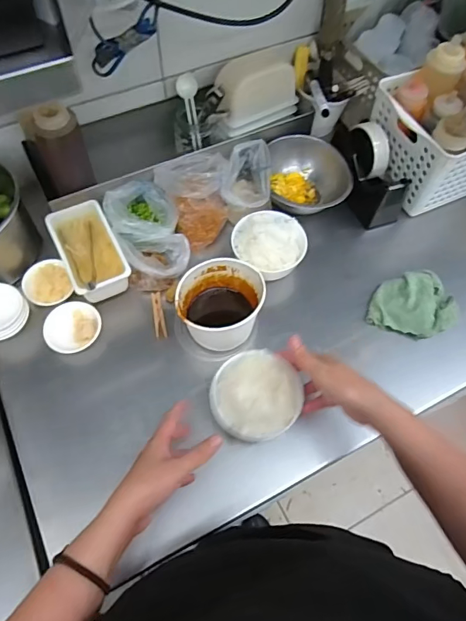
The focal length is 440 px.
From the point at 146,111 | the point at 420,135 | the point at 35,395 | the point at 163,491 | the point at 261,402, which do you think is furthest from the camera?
the point at 146,111

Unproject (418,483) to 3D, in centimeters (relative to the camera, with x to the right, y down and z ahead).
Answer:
(17.7, 16.5, 41.8)

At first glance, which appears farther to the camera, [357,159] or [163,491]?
[357,159]

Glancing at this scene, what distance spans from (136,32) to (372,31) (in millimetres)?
427

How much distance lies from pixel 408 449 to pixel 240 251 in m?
0.333

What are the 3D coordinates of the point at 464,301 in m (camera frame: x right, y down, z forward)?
(0.549, -0.022, 1.040)

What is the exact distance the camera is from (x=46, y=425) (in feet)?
1.769

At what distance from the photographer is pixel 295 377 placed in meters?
0.527

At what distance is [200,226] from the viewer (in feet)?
2.140

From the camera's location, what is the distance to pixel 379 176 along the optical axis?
675 millimetres

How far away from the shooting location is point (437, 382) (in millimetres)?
1200

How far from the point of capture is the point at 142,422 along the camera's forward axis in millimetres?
553

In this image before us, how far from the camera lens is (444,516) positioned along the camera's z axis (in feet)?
1.310

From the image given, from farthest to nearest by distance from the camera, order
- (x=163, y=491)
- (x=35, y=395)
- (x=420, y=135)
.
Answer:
(x=420, y=135), (x=35, y=395), (x=163, y=491)

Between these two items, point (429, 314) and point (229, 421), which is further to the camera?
point (429, 314)

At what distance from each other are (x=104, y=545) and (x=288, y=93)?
691 mm

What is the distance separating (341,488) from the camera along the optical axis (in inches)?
51.34

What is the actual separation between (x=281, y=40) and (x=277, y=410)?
1.983 ft

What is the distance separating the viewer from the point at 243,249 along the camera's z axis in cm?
61.7

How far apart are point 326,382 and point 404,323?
21.5 cm

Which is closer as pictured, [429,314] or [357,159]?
[429,314]

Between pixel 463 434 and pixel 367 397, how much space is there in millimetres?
1290

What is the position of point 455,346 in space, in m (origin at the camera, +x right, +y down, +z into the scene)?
(0.574, 0.093, 1.132)
